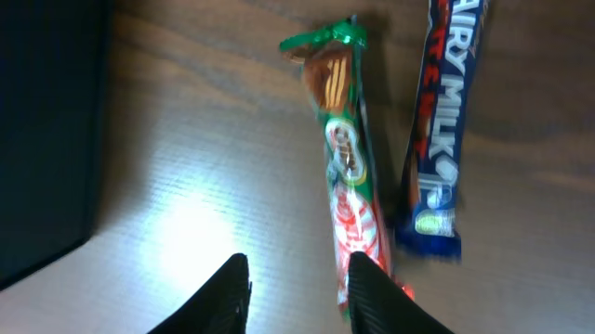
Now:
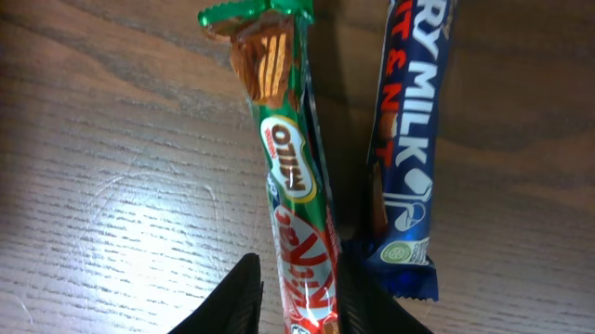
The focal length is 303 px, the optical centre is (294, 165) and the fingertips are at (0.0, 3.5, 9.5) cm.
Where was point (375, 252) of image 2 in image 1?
[410, 224]
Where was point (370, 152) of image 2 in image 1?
[409, 145]
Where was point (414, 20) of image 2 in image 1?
[446, 45]
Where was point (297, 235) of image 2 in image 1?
[351, 209]
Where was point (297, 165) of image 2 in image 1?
[353, 158]
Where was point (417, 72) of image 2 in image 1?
[448, 86]
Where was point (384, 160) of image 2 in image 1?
[419, 154]
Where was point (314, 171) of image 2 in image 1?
[365, 161]
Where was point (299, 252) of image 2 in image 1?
[352, 221]
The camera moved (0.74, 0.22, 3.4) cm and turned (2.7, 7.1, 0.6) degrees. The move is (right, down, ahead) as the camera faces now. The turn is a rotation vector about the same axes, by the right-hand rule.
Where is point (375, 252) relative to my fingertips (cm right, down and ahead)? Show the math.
In image 1: (410, 224)
Lens distortion: small
Without the rotation = (410, 224) rotated by (-2.7, -7.1, -0.6) degrees = (370, 235)
Disparity in y = 235 - 252 = -17 px
Pixels from centre = 235 - 165 = 70 px
Depth = (focal length * move down - pixels from centre * move ahead) / disparity = (303 * 0.22 - 70 * 3.4) / (-17) = (66.66 - 238) / (-17) = -171.34 / (-17) = 10.1 cm
Right of the camera = (x - centre x) * depth / focal length = (375 - 294) * 10.1 / 303 = 2.7 cm
Down from the camera = (y - centre y) * depth / focal length = (252 - 165) * 10.1 / 303 = 2.9 cm
From the fingertips = (right, down, depth) - fingertips = (2.7, 2.9, 10.1) - (0.0, 3.5, 9.5) = (2.7, -0.6, 0.6) cm
Between the fingers? maybe
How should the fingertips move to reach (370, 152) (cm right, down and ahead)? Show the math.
In image 1: (409, 145)
Lens distortion: small
Without the rotation = (409, 145) rotated by (-2.7, -7.1, -0.6) degrees = (367, 159)
Disparity in y = 159 - 152 = 7 px, too small to triangulate
Depth by eye ~ 10.6 cm
Right of the camera = (x - centre x) * depth / focal length = (370 - 294) * 10.6 / 303 = 2.7 cm
Down from the camera = (y - centre y) * depth / focal length = (152 - 165) * 10.6 / 303 = -0.5 cm
From the fingertips = (right, down, depth) - fingertips = (2.7, -0.5, 10.6) - (0.0, 3.5, 9.5) = (2.7, -4.0, 1.1) cm
Between the fingers? no
